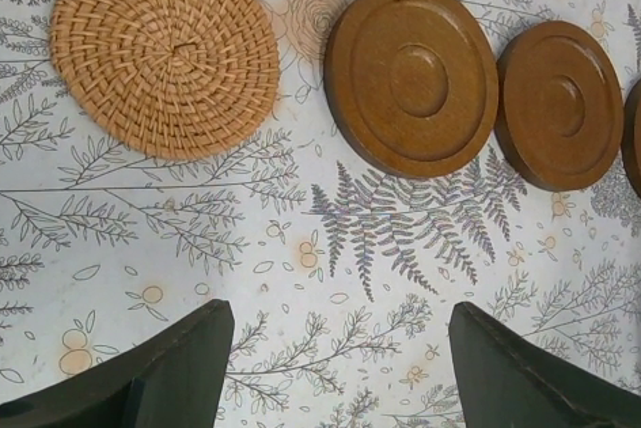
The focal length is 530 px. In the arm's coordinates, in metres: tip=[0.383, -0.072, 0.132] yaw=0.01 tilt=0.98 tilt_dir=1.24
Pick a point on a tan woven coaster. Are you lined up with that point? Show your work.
Tan woven coaster: pixel (163, 44)
Going straight down, the gripper lands at: (230, 288)
Gap right in the image ≈ -0.034 m
Gap up in the image ≈ 0.111 m
Image right, in the arm's axes = (cos(yaw), sin(yaw)) = (cos(0.01), sin(0.01)) = (1.000, 0.010)
Image up, in the arm's axes = (-sin(yaw), cos(yaw)) = (-0.010, 1.000)
Move = gap right × image right + gap up × image up = -0.034 × (1.000, 0.010) + 0.111 × (-0.010, 1.000) = (-0.035, 0.111) m
Goal = tip + move = (0.383, -0.072) + (-0.035, 0.111) = (0.348, 0.039) m
Distance to move = √((-0.035)² + 0.111²) = 0.116 m
Lined up (within 0.02 m)? 0.116 ≥ 0.02, so no
